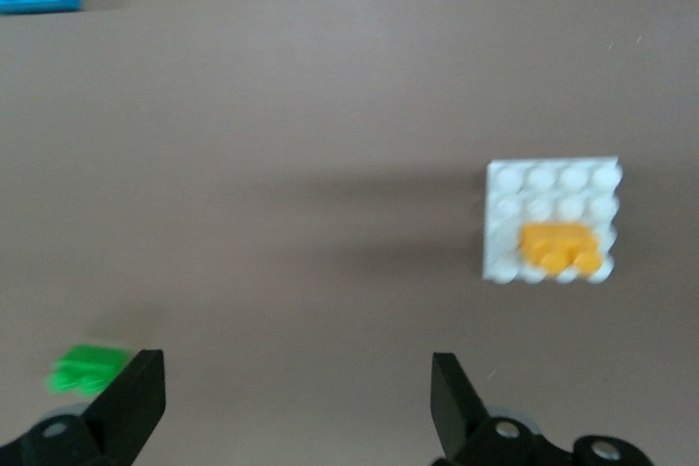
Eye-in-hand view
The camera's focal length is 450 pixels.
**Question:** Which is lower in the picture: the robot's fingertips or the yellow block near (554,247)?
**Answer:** the robot's fingertips

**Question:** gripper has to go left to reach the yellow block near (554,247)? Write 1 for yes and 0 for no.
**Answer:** 0

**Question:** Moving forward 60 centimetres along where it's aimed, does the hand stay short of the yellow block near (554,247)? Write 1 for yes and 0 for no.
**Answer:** 0

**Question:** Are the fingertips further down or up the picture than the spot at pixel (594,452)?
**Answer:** up

